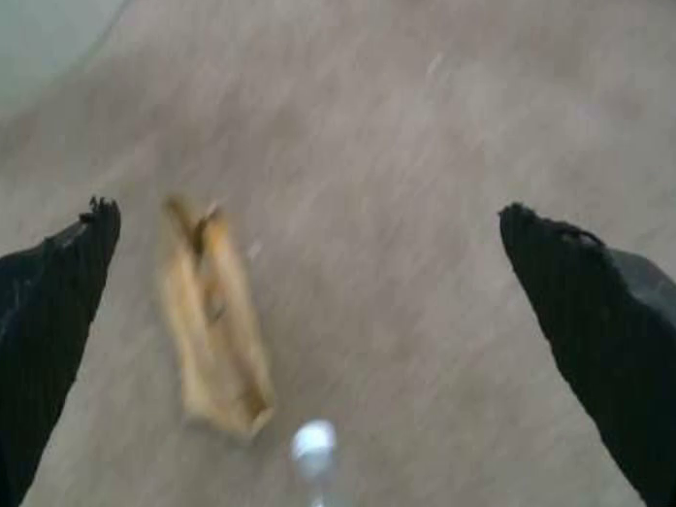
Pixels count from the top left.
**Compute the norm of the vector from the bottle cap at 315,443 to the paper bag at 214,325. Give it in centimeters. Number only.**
11.9

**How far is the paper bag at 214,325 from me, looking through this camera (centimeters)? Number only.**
43.1

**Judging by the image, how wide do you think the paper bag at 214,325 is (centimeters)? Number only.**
8.7

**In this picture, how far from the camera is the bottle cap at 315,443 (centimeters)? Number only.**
41.9

